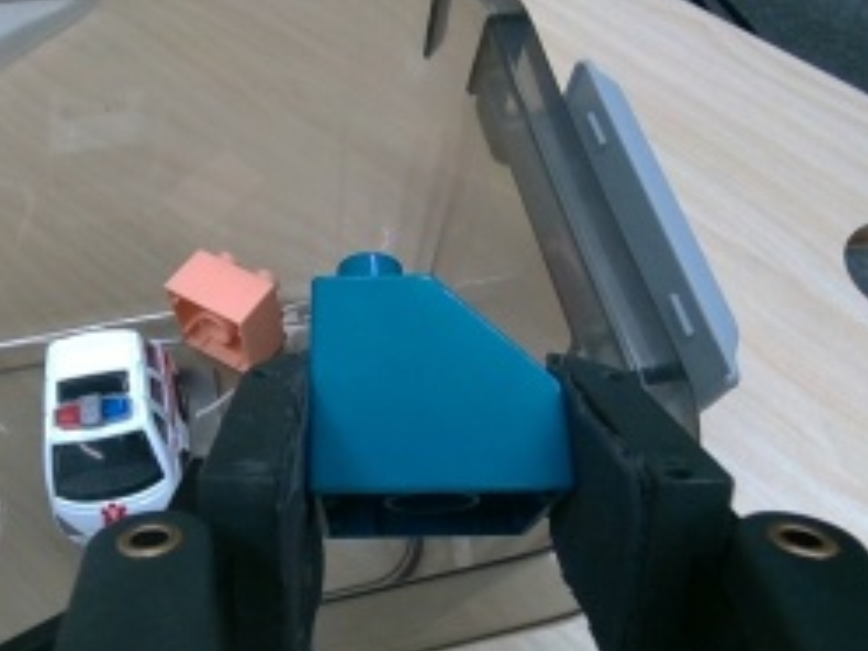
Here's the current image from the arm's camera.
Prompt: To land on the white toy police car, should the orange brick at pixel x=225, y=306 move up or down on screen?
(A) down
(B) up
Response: (A) down

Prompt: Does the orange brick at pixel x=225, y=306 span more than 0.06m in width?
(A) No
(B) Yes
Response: (A) No

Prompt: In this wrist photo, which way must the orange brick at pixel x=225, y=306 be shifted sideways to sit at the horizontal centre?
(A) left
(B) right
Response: (B) right

